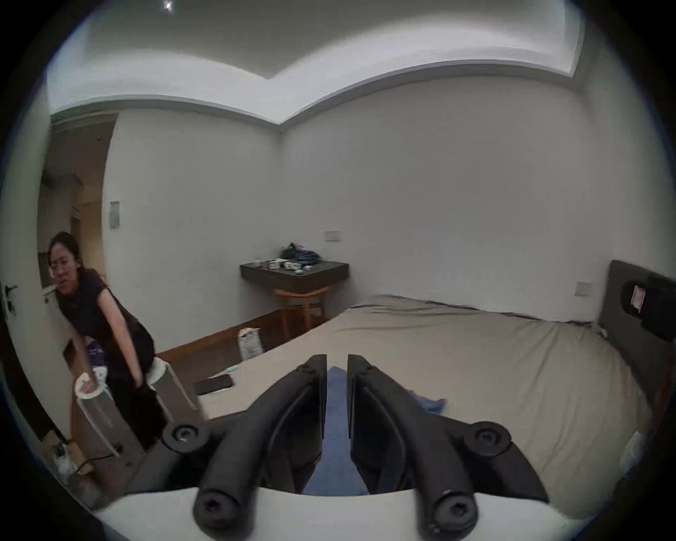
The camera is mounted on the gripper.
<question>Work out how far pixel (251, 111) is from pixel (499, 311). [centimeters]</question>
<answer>303.6 cm</answer>
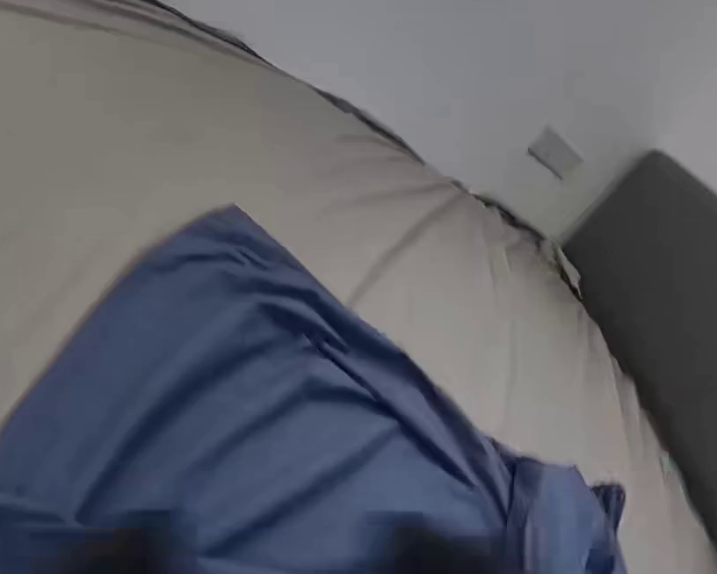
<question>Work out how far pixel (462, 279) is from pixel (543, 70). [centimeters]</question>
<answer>79.4 cm</answer>
